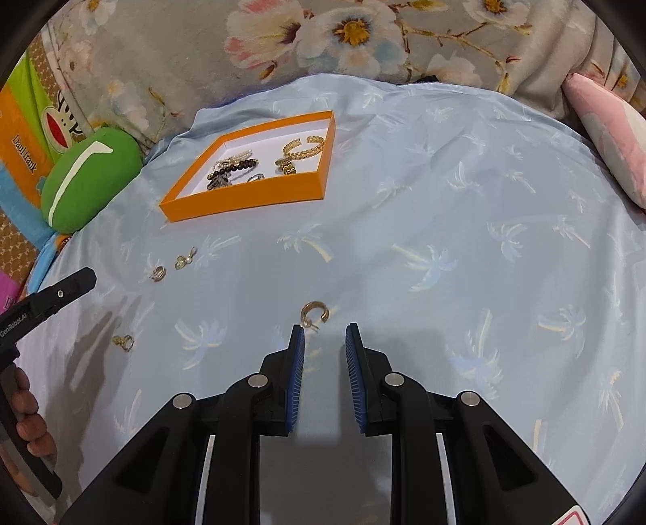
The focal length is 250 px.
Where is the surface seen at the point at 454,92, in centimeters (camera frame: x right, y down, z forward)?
(24.8, -34.4, 34.1)

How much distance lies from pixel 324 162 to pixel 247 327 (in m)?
0.181

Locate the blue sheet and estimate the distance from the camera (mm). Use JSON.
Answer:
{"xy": [444, 225], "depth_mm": 186}

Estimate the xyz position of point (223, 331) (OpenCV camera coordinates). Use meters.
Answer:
(-0.071, 0.042, 0.161)

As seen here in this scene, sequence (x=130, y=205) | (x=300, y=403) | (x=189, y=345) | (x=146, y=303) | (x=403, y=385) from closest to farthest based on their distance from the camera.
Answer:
1. (x=403, y=385)
2. (x=300, y=403)
3. (x=189, y=345)
4. (x=146, y=303)
5. (x=130, y=205)

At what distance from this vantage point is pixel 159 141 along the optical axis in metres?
0.510

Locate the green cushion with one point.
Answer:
(89, 177)

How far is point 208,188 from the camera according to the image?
0.292m

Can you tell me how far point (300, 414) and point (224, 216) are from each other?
8.40 inches

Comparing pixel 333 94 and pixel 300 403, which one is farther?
pixel 333 94

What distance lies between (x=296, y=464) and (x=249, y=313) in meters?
0.104

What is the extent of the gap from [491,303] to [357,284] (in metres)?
0.093

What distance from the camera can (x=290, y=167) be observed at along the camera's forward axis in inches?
10.79

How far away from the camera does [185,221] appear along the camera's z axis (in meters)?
0.267

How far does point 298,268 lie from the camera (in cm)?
18.5

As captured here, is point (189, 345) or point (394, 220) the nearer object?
point (189, 345)

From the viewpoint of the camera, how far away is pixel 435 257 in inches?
6.61

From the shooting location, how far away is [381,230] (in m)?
0.194

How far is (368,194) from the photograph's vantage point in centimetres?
22.8

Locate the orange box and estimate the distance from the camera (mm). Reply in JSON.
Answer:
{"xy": [258, 194], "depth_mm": 236}

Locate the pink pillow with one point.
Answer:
(606, 133)
